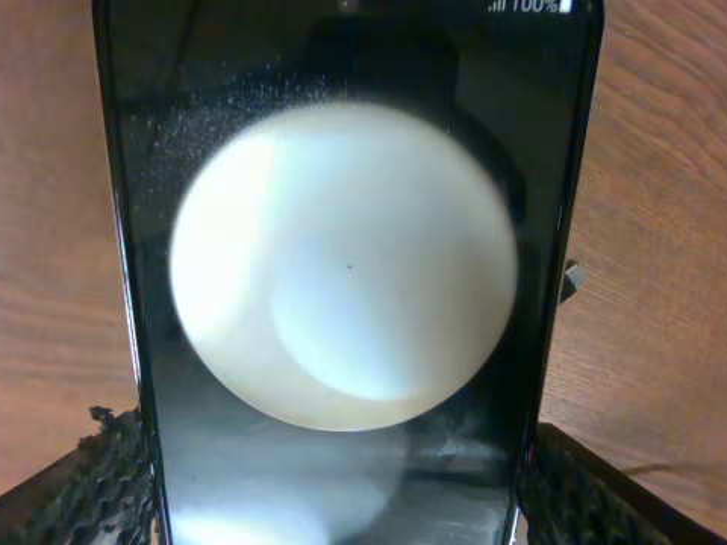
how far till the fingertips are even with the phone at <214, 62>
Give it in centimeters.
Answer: 0.7 cm
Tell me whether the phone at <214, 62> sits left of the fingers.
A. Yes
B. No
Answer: A
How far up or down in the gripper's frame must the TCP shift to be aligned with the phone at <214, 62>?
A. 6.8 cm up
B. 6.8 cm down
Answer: A
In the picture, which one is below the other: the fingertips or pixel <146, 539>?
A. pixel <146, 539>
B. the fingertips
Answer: A
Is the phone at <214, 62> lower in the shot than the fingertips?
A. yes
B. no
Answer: B
